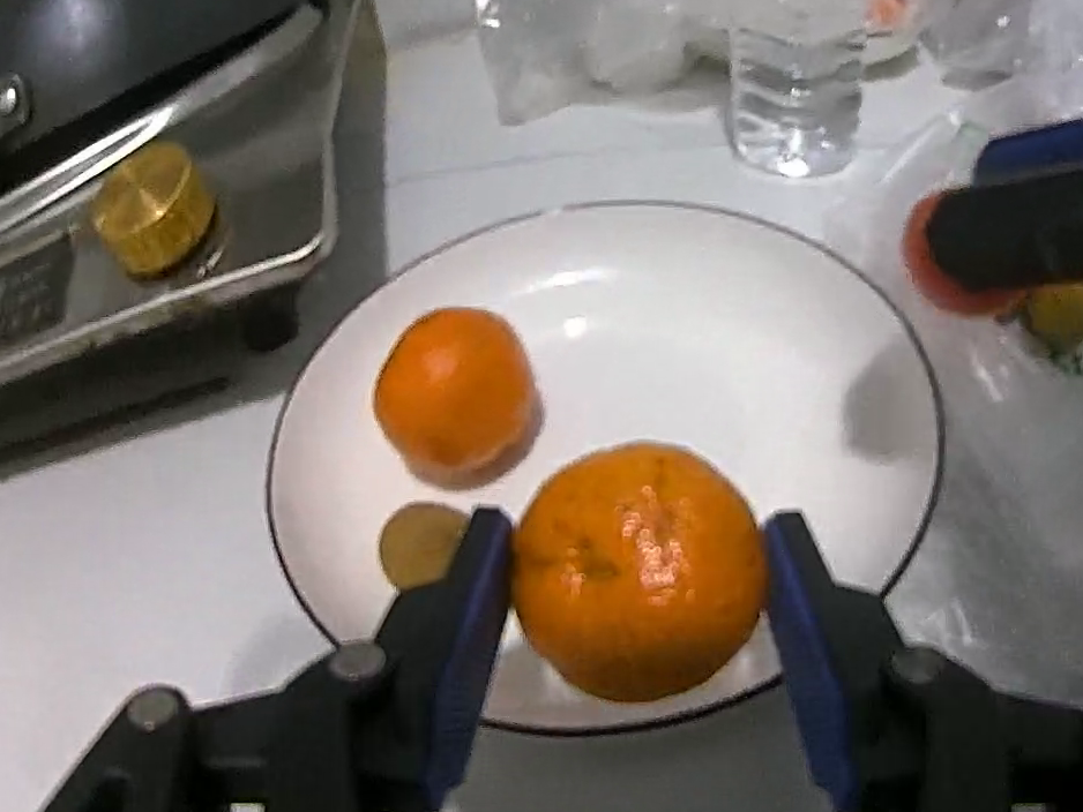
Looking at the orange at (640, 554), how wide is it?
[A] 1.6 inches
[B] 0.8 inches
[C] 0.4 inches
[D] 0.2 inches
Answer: [A] 1.6 inches
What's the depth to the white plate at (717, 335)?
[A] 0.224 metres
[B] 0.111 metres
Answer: [A] 0.224 metres
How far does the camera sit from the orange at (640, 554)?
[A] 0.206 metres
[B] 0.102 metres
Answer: [B] 0.102 metres
